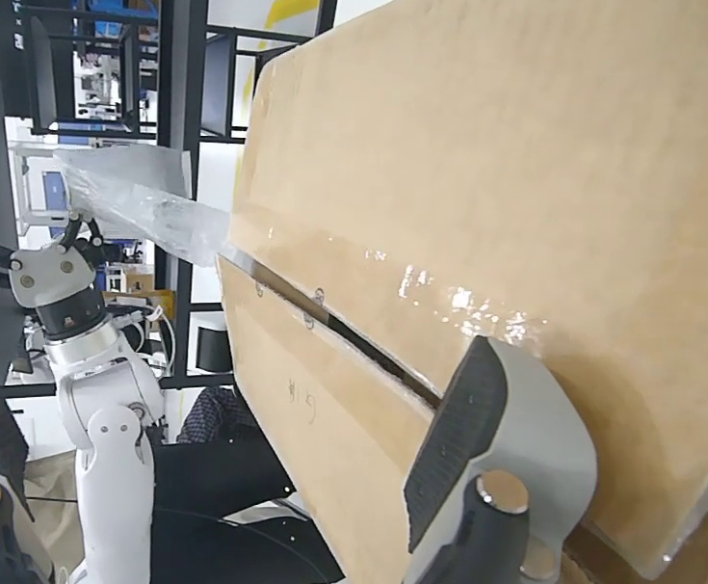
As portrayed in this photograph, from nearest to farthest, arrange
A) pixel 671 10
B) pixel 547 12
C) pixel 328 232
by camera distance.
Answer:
pixel 671 10
pixel 547 12
pixel 328 232

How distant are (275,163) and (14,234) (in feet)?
2.706

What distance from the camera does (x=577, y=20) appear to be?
118mm

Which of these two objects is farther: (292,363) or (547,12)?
(292,363)

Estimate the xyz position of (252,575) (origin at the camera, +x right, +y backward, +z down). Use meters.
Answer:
(-0.188, -0.845, 0.554)

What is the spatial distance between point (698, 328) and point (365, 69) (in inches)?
5.92

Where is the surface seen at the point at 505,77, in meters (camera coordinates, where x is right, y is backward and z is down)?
(0.040, -0.136, -0.056)

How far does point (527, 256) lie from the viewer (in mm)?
127

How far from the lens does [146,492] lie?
431mm

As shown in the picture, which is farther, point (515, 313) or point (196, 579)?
point (196, 579)

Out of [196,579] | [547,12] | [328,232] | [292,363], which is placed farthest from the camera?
[196,579]

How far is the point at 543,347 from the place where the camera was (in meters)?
0.122

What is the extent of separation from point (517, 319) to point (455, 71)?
0.078 m

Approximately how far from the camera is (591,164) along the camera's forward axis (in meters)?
0.114

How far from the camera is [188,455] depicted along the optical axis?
0.921m

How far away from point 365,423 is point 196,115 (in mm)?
609

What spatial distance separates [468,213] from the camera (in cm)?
14.3

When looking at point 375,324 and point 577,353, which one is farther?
point 375,324

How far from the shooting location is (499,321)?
13.3 centimetres

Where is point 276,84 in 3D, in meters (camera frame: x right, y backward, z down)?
(-0.045, -0.280, -0.121)

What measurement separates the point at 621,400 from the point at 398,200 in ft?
0.302

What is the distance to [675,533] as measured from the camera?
9.5 cm

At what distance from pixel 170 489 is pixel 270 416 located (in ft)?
2.281
